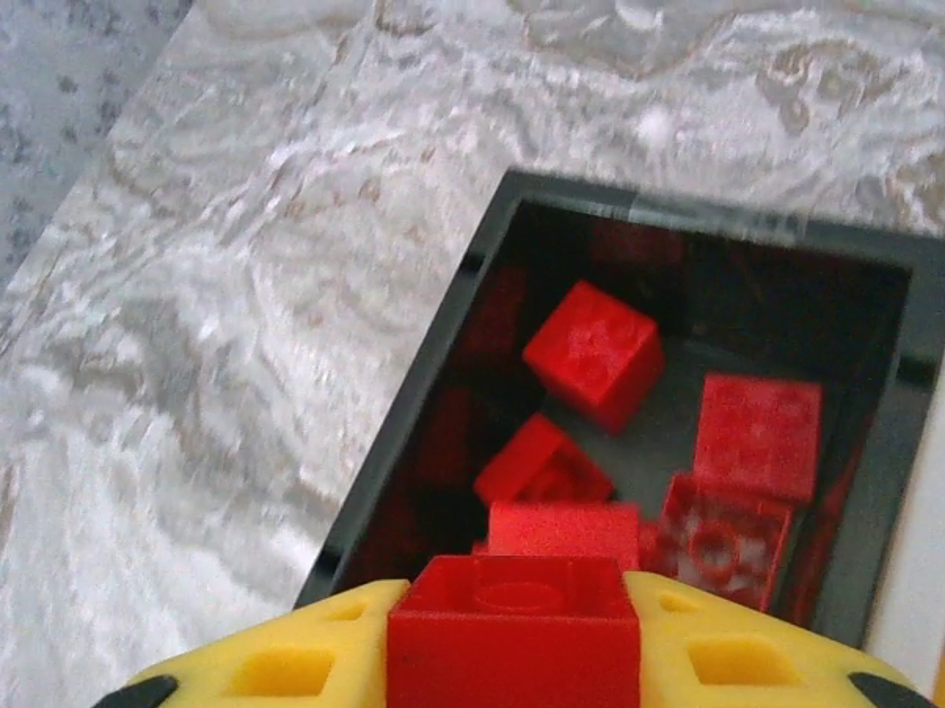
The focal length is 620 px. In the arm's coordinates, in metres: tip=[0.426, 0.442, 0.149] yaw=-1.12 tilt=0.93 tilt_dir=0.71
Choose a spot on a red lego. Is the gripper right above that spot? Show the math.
Red lego: pixel (515, 675)
Spot straight below the gripper: (511, 609)
Error right in the picture ≈ 0.008 m
Error up in the picture ≈ -0.008 m
Picture right, in the arm's axes = (cos(yaw), sin(yaw)) = (cos(-1.12), sin(-1.12)) = (0.436, -0.900)
Picture up, in the arm's axes = (-sin(yaw), cos(yaw)) = (0.900, 0.436)
Move = error right · picture right + error up · picture up = 0.008 · (0.436, -0.900) + (-0.008) · (0.900, 0.436) = (-0.004, -0.011) m
Goal = tip + move = (0.426, 0.442) + (-0.004, -0.011) = (0.422, 0.431) m
Distance to move = √((-0.004)² + (-0.011)²) = 0.012 m
Lined up (within 0.02 m)? 0.012 < 0.02, so yes
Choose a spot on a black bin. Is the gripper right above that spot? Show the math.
Black bin: pixel (405, 459)
Spot straight below the gripper: (511, 609)
Error right in the picture ≈ -0.044 m
Error up in the picture ≈ 0.044 m
Picture right, in the arm's axes = (cos(yaw), sin(yaw)) = (cos(-1.12), sin(-1.12)) = (0.436, -0.900)
Picture up, in the arm's axes = (-sin(yaw), cos(yaw)) = (0.900, 0.436)
Move = error right · picture right + error up · picture up = -0.044 · (0.436, -0.900) + 0.044 · (0.900, 0.436) = (0.020, 0.059) m
Goal = tip + move = (0.426, 0.442) + (0.020, 0.059) = (0.446, 0.501) m
Distance to move = √(0.020² + 0.059²) = 0.062 m
Lined up (within 0.02 m)? 0.062 ≥ 0.02, so no
